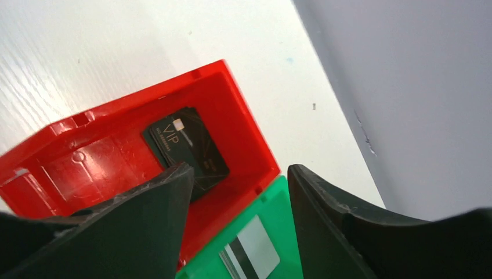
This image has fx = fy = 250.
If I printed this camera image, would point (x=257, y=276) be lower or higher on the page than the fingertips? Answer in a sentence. Point (x=257, y=276) is lower in the camera image.
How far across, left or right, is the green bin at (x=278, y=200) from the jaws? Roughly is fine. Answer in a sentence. Compared with the fingertips, the green bin sits off to the side by 4 cm right.
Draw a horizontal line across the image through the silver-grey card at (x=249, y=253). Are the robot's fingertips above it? Yes.
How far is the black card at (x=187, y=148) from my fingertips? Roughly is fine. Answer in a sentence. The gap between the jaw tips and the black card at (x=187, y=148) is about 12 cm.
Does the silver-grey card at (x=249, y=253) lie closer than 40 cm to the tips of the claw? yes
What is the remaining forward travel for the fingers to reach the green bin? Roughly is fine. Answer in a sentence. The gripper's remaining advance to be level with the green bin is 3 cm.
